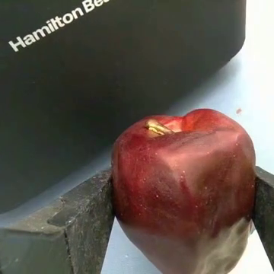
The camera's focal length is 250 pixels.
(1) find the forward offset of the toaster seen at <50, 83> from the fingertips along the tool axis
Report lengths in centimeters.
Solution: 3.0
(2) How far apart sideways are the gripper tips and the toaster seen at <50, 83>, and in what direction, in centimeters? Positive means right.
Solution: -6.5
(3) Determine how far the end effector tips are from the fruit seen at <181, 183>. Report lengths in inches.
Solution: 1.2
